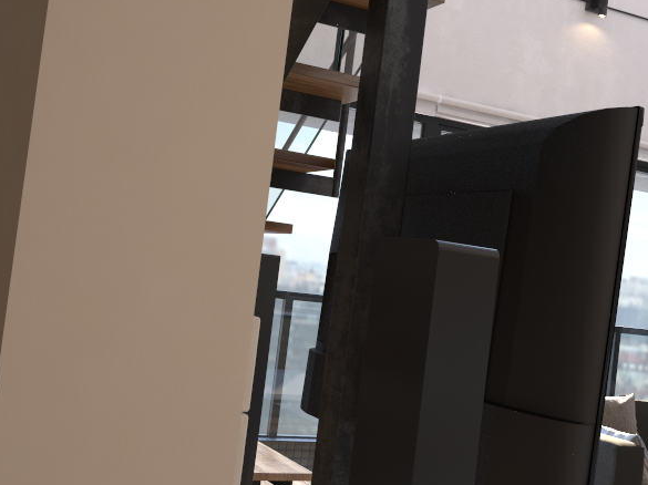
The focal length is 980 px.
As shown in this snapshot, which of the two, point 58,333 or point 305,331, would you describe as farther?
point 305,331

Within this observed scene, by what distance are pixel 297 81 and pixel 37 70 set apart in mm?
2034

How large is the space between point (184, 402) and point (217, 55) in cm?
19

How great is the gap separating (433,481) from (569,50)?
4.77 meters

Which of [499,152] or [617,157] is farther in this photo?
[499,152]

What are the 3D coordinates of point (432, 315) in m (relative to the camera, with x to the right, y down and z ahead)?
(0.11, 0.08, 1.02)

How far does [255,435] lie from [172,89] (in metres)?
3.14

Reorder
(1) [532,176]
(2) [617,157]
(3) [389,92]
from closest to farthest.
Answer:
1. (2) [617,157]
2. (1) [532,176]
3. (3) [389,92]

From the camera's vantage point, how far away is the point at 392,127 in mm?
2130

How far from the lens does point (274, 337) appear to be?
484 cm

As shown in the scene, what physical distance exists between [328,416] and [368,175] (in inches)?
20.8

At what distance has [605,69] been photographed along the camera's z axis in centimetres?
554

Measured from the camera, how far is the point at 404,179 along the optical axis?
2146 millimetres

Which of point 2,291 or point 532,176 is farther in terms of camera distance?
point 532,176

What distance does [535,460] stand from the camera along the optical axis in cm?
169

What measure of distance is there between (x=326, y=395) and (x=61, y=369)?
5.50 ft

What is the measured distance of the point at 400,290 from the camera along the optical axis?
1066 millimetres

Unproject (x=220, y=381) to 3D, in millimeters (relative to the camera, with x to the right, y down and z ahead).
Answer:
(-56, 76, 544)

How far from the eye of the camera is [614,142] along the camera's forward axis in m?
1.70

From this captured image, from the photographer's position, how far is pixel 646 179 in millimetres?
5779

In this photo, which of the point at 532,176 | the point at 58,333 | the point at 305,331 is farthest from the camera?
the point at 305,331

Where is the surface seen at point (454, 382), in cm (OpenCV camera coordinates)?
(14, 15, 104)

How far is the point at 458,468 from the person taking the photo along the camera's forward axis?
1.05 meters
